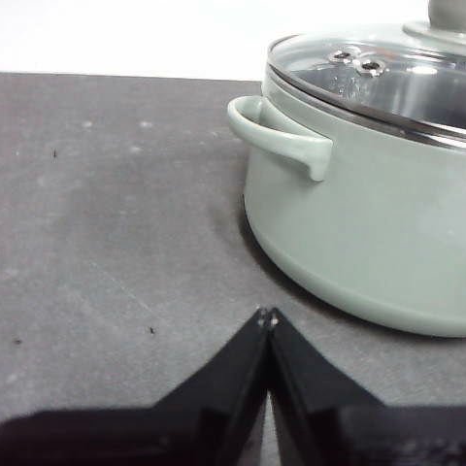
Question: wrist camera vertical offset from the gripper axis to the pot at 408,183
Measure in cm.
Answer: up 1.8 cm

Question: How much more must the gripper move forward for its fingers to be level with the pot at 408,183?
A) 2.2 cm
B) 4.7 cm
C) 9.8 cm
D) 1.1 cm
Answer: C

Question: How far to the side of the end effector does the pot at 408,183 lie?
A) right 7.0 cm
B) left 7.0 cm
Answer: A

